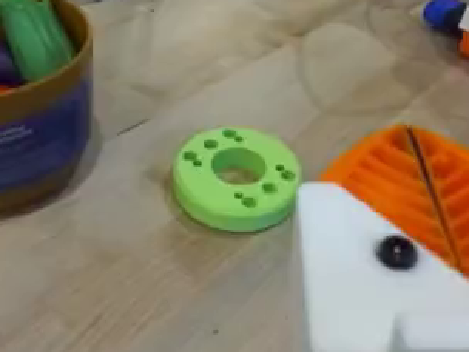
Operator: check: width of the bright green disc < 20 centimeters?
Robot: Yes
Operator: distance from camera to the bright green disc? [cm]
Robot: 41.0
